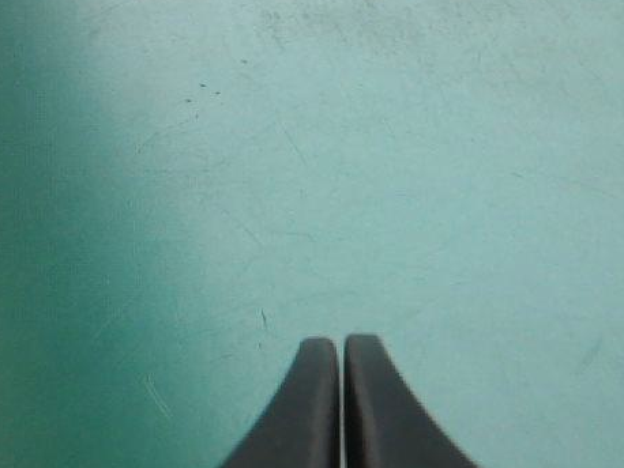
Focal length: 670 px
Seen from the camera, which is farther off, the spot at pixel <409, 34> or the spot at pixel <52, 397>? the spot at pixel <409, 34>
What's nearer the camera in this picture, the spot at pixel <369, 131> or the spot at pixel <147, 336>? the spot at pixel <147, 336>
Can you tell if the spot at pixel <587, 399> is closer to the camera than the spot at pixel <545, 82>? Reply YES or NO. YES
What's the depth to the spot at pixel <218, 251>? approximately 328 mm
